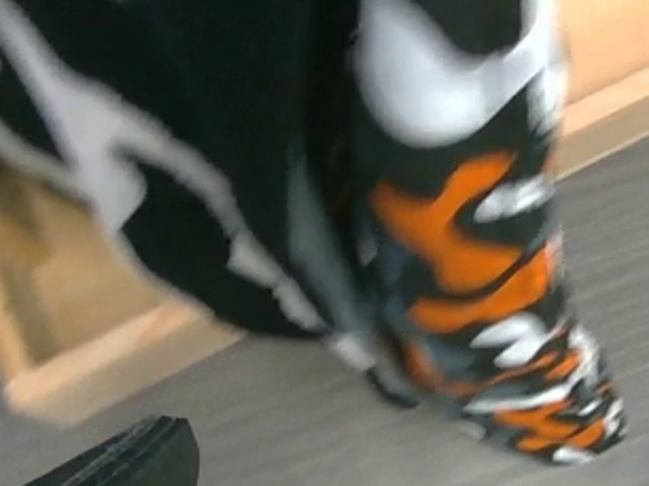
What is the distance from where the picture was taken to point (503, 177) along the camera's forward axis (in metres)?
0.17

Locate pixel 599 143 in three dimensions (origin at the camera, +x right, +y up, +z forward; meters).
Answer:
(0.156, 0.057, 0.467)

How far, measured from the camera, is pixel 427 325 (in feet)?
0.75

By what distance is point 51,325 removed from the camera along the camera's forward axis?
1.618 ft

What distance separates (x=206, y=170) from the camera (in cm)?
27.3

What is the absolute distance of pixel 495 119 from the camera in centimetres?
15.0

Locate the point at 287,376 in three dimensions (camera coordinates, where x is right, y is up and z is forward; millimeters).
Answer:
(-20, -75, 470)

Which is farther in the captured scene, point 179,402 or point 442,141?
point 179,402

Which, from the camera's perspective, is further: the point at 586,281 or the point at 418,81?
the point at 586,281

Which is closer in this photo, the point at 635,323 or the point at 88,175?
the point at 88,175

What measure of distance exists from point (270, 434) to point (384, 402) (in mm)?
65

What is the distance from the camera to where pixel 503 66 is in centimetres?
14.0

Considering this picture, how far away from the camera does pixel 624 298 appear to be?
0.45 metres

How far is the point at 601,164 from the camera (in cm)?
48.5

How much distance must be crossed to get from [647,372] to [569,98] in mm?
173

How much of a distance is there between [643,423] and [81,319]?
0.32 m

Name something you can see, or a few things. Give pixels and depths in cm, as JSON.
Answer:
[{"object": "hanging orange patterned cloth", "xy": [478, 270], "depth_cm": 19.6}]

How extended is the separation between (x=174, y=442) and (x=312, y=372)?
1.082ft
